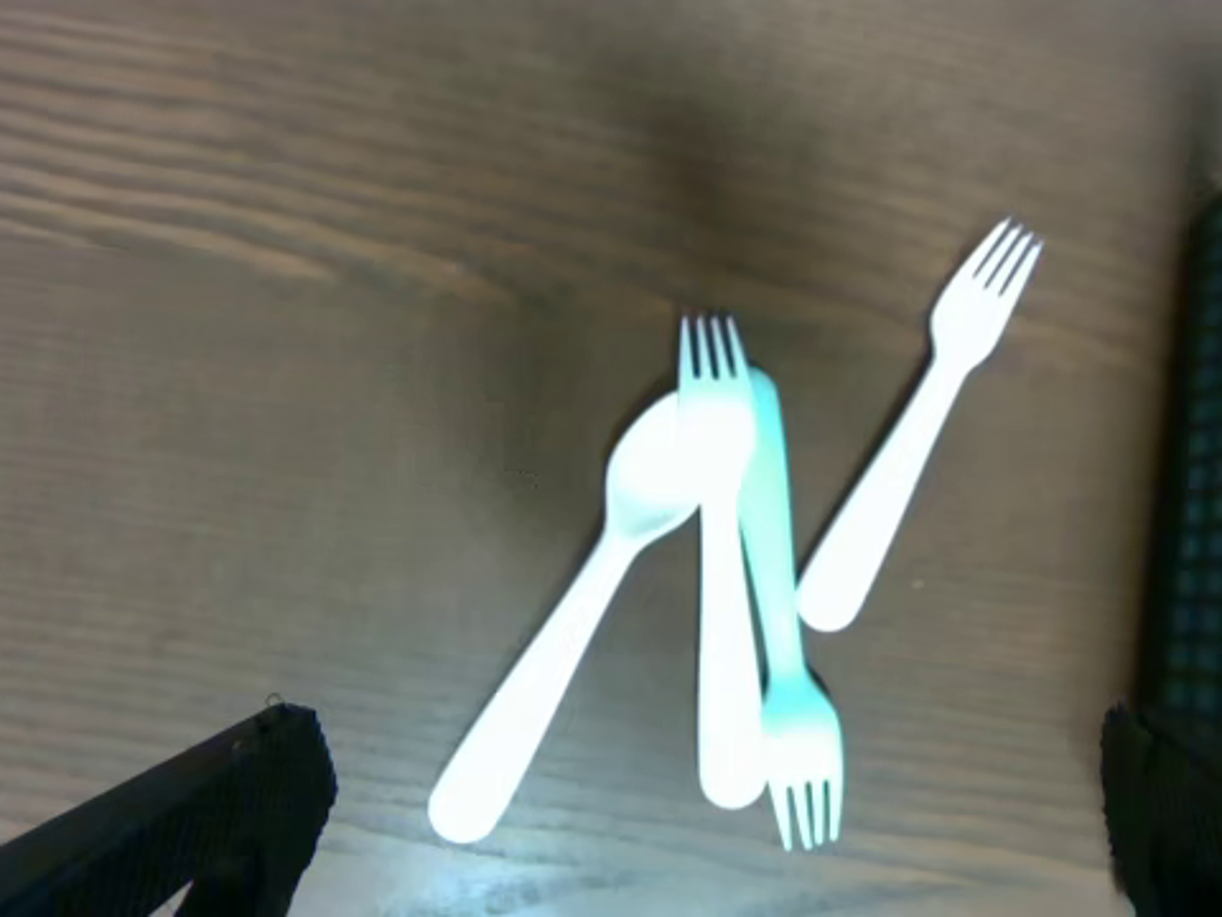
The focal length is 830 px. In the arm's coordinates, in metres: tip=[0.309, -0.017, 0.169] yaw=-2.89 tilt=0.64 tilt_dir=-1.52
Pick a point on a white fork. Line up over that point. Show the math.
White fork: at (981, 294)
Going straight down, the gripper lands at: (619, 655)
Error right in the image ≈ 0.130 m
Error up in the image ≈ 0.131 m
Image right, in the arm's axes = (cos(yaw), sin(yaw)) = (cos(-2.89), sin(-2.89)) = (-0.969, -0.249)
Image up, in the arm's axes = (-sin(yaw), cos(yaw)) = (0.249, -0.969)
Move = error right * image right + error up * image up = 0.130 * (-0.969, -0.249) + 0.131 * (0.249, -0.969) = (-0.093, -0.159) m
Target = tip + move = (0.309, -0.017) + (-0.093, -0.159) = (0.216, -0.176) m
Length of the move = sqrt((-0.093)^2 + (-0.159)^2) = 0.184 m
Lined up before moving (within 0.02 m)? 0.184 >= 0.02, so no
